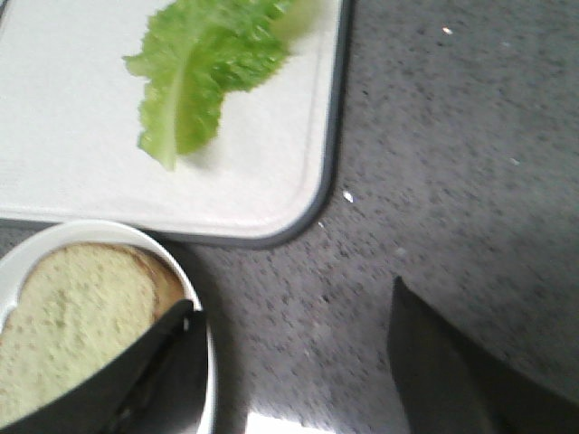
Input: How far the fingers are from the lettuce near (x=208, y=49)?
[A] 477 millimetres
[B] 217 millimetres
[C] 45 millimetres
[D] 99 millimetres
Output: B
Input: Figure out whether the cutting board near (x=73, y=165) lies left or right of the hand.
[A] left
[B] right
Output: A
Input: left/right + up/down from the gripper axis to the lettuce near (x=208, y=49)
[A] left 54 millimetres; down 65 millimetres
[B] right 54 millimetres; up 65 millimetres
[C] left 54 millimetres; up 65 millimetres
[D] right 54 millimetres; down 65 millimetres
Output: C
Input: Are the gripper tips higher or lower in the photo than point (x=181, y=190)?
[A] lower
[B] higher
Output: A
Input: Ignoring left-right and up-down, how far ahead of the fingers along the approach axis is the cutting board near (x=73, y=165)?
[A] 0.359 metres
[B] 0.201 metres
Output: B
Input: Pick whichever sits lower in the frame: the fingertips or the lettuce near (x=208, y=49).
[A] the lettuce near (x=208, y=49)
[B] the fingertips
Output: B
